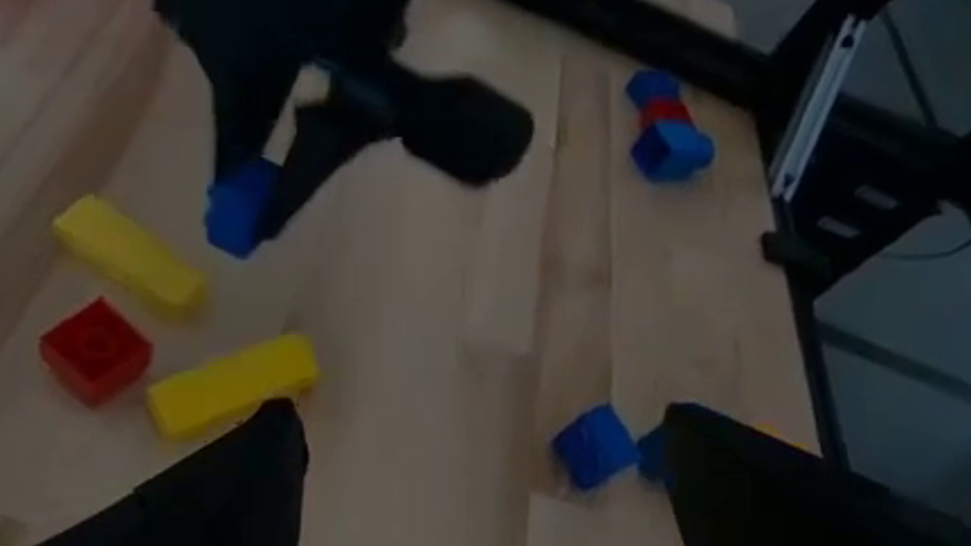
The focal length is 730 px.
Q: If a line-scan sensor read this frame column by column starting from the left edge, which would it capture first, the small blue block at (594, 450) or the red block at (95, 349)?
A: The red block.
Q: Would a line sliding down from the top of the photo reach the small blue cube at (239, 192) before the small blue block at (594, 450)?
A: Yes.
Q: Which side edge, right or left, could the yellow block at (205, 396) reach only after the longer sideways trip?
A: Right.
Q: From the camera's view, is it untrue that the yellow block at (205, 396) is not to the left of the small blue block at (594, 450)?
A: Yes.
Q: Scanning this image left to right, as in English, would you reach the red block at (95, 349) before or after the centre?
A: Before.
